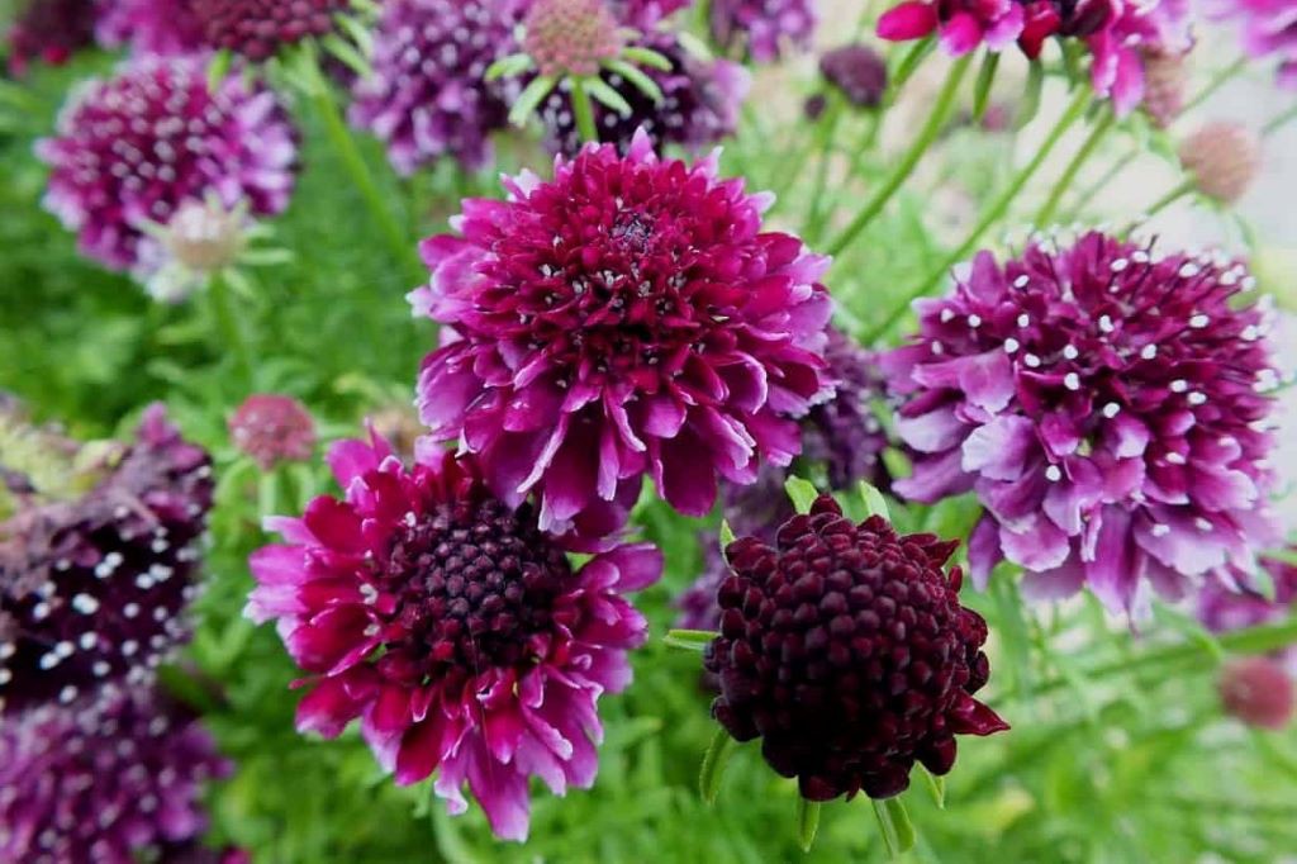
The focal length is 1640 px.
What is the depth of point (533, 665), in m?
0.215
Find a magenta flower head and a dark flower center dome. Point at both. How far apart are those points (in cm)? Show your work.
Magenta flower head: at (620, 335), depth ≈ 20.1 cm
Dark flower center dome: at (471, 589), depth ≈ 20.9 cm
Gap across the image ≈ 3.7 cm
Depth gap = 20.9 - 20.1 = 0.8 cm
Straight-line distance = sqrt(gap across the image^2 + depth gap^2) = sqrt(3.7^2 + 0.8^2) = 3.8 cm
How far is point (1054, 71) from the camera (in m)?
0.245
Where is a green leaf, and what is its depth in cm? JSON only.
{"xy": [714, 764], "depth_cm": 20.1}
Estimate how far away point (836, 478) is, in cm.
24.4
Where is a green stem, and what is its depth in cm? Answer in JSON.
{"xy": [988, 214], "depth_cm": 26.6}
